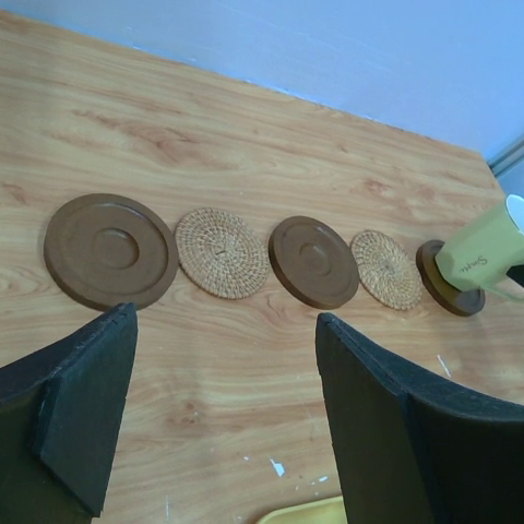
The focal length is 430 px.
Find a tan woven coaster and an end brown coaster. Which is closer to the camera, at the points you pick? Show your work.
Tan woven coaster: at (224, 259), depth ≈ 40.4 cm
End brown coaster: at (459, 302), depth ≈ 52.9 cm
Depths: 40.4 < 52.9
Closer: tan woven coaster
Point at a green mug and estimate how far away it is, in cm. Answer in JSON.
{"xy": [510, 235], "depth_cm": 45.7}
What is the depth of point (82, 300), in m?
0.32
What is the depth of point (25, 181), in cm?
35.8
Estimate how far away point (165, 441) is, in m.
0.30
